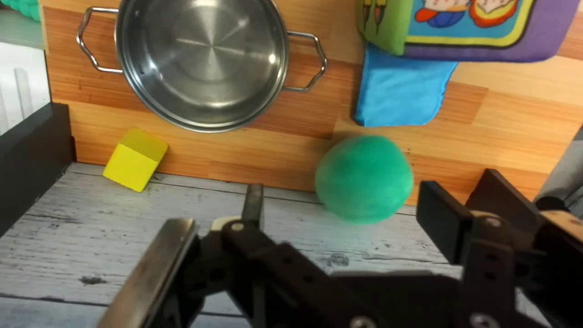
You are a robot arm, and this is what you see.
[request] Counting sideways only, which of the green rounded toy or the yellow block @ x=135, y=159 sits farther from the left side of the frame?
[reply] the green rounded toy
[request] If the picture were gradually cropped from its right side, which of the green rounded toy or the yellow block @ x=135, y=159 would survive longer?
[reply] the yellow block
